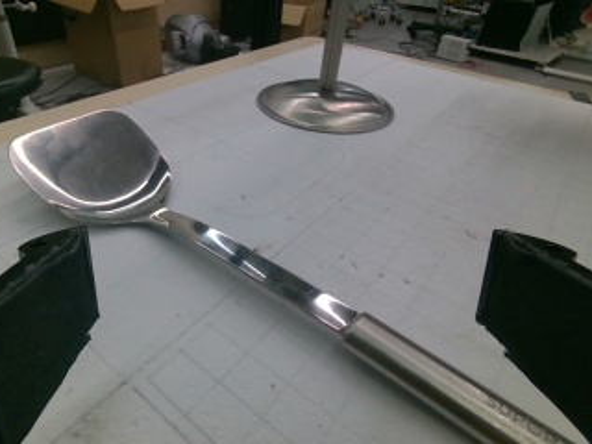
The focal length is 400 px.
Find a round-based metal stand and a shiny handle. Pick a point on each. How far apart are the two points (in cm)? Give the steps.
Round-based metal stand: at (322, 106), depth ~ 42.5 cm
Shiny handle: at (489, 419), depth ~ 15.7 cm
Difference in the image plane ~ 20.1 cm
Depth difference = 42.5 - 15.7 = 26.8 cm
Distance = sqrt(difference in the image plane**2 + depth difference**2) = sqrt(20.1**2 + 26.8**2) = 33.5 cm
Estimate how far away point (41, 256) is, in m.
0.077
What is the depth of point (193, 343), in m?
0.191
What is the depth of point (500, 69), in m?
3.085
